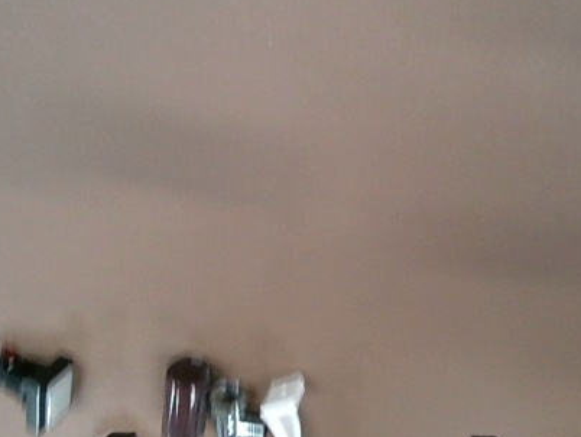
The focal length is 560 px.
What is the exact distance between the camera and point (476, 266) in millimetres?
302

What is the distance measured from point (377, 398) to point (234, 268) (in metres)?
0.129

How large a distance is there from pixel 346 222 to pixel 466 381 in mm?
131

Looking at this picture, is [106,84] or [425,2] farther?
[106,84]

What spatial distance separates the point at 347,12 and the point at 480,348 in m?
0.204

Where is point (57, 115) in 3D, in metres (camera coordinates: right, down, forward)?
(-0.126, -0.055, 0.318)

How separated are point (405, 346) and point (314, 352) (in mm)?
58

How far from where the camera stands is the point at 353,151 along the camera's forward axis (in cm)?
28.9

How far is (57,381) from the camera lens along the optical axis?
0.389m

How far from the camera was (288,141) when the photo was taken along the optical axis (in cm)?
29.4

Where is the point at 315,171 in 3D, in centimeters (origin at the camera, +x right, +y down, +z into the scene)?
(1.4, -2.5, 29.8)

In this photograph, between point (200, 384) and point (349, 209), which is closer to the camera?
point (349, 209)

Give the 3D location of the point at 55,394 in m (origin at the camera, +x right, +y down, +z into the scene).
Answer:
(-0.162, 0.122, 0.393)

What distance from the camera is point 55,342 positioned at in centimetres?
39.8

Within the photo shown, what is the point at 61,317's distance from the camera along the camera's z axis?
386mm

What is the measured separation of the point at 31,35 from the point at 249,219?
144 millimetres

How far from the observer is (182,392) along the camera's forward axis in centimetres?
35.8

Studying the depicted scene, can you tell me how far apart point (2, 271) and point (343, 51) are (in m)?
0.265

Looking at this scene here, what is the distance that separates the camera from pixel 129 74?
297 millimetres

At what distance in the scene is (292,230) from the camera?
0.317m

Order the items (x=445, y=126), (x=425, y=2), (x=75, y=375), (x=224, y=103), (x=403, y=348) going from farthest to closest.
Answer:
(x=75, y=375) → (x=403, y=348) → (x=224, y=103) → (x=445, y=126) → (x=425, y=2)

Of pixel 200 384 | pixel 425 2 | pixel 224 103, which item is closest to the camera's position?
pixel 425 2

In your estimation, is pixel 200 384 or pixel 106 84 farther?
pixel 200 384
